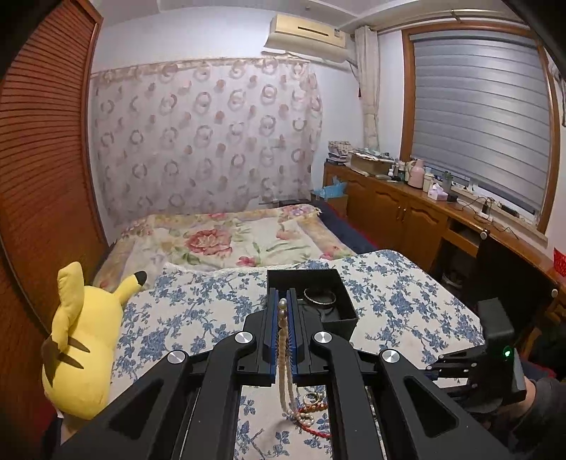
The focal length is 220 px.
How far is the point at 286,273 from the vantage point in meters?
0.39

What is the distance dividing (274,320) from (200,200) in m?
2.12

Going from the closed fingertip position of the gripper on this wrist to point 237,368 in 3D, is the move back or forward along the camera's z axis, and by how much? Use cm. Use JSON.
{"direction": "back", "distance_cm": 6.3}

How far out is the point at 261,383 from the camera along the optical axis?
0.220ft

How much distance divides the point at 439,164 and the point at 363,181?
757mm

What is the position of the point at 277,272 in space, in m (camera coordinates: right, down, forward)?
(-0.009, 0.057, 0.384)

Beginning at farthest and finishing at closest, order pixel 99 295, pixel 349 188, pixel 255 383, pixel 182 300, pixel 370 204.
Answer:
pixel 349 188
pixel 370 204
pixel 99 295
pixel 182 300
pixel 255 383

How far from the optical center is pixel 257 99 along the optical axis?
68.88 inches

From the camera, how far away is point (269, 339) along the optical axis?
0.262 ft

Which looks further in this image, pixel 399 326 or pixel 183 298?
pixel 183 298

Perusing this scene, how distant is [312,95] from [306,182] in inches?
38.64

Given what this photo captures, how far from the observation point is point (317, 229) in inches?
51.57

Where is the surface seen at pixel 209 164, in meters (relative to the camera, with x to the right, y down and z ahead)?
(-0.688, -0.723, 1.889)

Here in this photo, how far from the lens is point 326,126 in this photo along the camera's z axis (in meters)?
2.12

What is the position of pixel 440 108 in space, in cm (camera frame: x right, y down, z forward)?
(138.4, -116.4, 126.4)

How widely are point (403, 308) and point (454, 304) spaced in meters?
0.15

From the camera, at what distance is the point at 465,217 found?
1.01 m

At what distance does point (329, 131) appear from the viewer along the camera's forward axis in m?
2.16

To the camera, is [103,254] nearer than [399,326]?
No

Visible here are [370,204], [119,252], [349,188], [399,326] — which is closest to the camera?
[399,326]

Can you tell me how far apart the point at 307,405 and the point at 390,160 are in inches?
78.90

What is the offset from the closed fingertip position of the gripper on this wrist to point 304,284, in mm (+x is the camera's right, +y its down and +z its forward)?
(40, 46, 265)

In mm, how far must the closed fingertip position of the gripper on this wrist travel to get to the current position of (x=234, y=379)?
71

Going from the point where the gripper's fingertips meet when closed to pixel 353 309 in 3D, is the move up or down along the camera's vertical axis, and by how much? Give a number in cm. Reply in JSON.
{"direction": "down", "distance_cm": 6.7}

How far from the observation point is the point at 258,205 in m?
2.27

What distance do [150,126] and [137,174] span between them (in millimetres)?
462

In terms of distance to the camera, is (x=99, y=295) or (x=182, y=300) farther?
(x=99, y=295)
